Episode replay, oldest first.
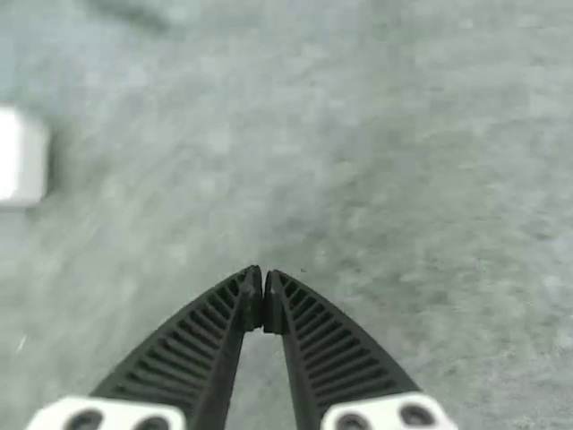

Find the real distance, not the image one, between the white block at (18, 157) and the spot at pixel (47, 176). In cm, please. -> 1.9
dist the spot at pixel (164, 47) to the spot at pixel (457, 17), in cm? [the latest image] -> 12.4
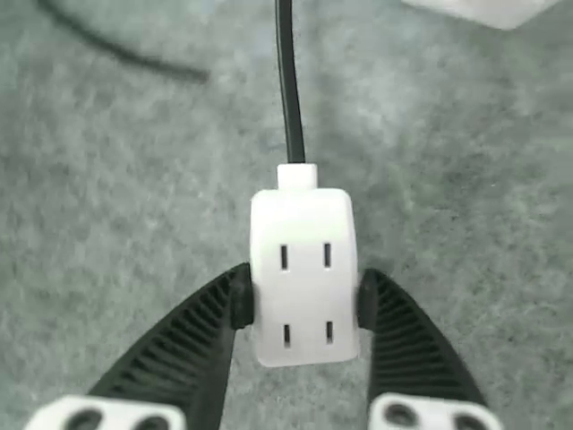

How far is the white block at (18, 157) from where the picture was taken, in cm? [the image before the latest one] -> 12.9
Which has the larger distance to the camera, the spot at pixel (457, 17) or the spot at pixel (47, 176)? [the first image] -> spot at pixel (457, 17)
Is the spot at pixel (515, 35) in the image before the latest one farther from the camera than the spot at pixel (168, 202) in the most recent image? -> yes
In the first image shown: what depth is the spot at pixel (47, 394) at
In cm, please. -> 14.4
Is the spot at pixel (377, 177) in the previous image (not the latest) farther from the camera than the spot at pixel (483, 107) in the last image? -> yes
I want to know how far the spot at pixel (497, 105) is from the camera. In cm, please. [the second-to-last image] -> 17.4
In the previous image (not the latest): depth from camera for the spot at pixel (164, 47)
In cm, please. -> 15.7
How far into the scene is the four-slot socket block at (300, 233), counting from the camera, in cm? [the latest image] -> 11.9
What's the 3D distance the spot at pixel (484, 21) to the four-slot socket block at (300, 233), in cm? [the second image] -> 9.5
